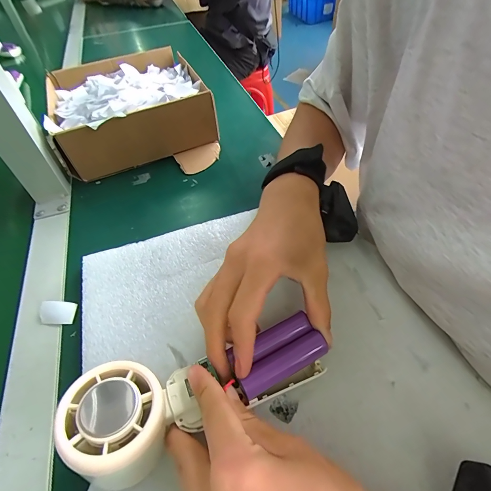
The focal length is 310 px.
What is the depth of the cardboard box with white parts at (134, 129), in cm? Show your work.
Edge pixels: (47, 115), (217, 115)
Real size ≈ 24.9 cm
Size in pixels = 217 - 47 = 170 px
Depth = focal length * real size / size in pixels = 310 * 24.9 / 170 = 45.4 cm
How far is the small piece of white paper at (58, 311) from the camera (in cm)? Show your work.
Edge pixels: (39, 312), (76, 312)
Real size ≈ 3.4 cm
Size in pixels = 76 - 39 = 37 px
Depth = focal length * real size / size in pixels = 310 * 3.4 / 37 = 28.5 cm
